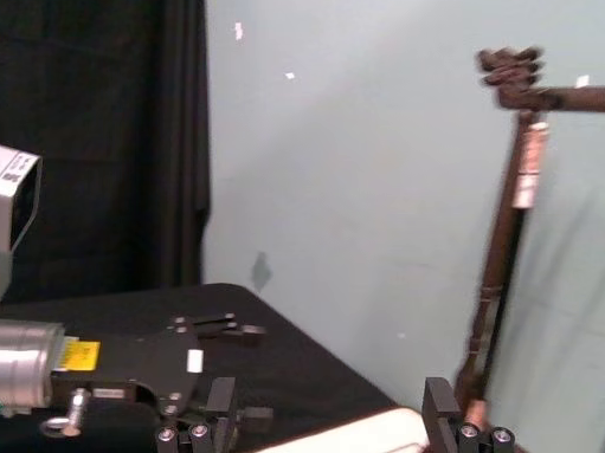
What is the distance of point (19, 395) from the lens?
290mm

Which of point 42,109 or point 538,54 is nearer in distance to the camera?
point 538,54

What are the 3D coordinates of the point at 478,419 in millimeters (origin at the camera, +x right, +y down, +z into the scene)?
(122, 134, 314)

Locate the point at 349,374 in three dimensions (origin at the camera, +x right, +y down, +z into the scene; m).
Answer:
(0.061, 0.190, 0.589)

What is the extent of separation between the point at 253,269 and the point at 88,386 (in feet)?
1.741

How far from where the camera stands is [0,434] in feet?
1.391

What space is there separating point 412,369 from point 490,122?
28.2 centimetres

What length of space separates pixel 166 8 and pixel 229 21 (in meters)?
0.133

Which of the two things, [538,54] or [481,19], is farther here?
[481,19]

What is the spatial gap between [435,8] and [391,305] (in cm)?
32.9

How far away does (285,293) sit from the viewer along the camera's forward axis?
74.8cm

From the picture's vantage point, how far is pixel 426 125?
0.504 metres

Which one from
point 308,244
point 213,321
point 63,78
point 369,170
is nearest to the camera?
point 213,321

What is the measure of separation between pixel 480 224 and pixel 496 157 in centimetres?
6.5

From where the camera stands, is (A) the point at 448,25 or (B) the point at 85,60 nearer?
(A) the point at 448,25

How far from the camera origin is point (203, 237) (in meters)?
0.983

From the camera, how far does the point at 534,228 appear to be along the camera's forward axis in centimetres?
40.5

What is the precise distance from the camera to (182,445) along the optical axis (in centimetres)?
13.2

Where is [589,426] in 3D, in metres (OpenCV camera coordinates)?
(0.234, 0.164, 0.368)

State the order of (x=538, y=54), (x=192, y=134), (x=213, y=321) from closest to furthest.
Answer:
1. (x=538, y=54)
2. (x=213, y=321)
3. (x=192, y=134)

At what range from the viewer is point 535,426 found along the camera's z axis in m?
0.407

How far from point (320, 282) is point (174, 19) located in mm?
578

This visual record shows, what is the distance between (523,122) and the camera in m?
0.297
